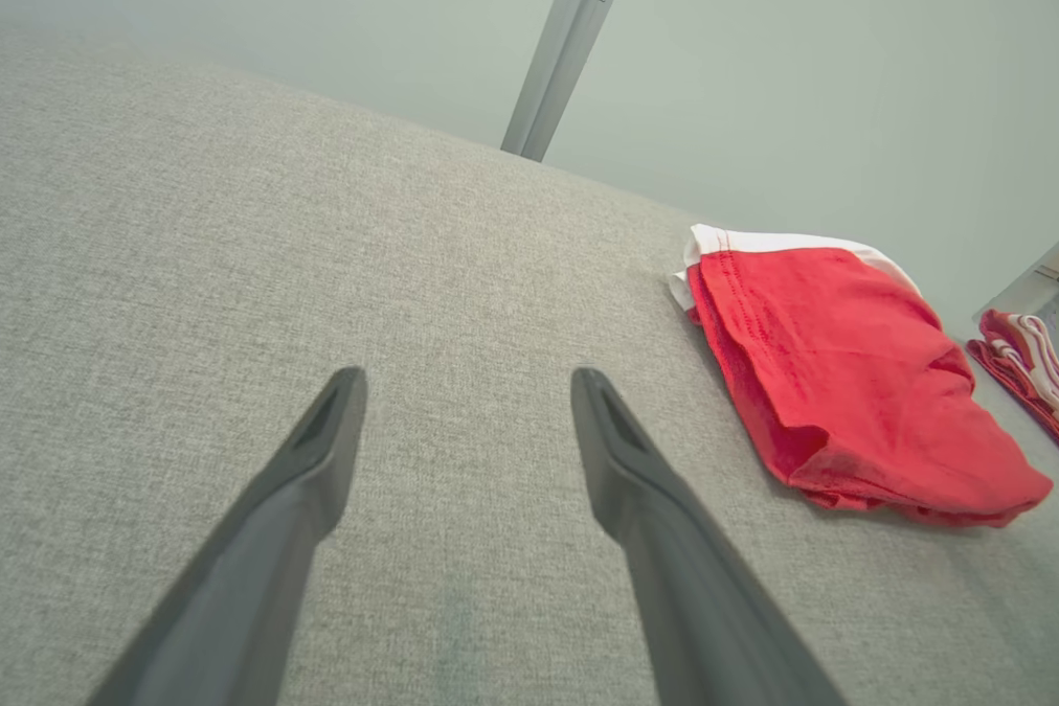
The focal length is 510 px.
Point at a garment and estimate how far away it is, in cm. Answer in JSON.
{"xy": [846, 368], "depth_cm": 23.2}
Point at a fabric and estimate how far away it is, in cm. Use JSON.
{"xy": [1027, 365], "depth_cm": 38.7}
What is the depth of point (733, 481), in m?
0.208
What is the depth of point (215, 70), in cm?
35.9
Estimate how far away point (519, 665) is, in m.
0.142
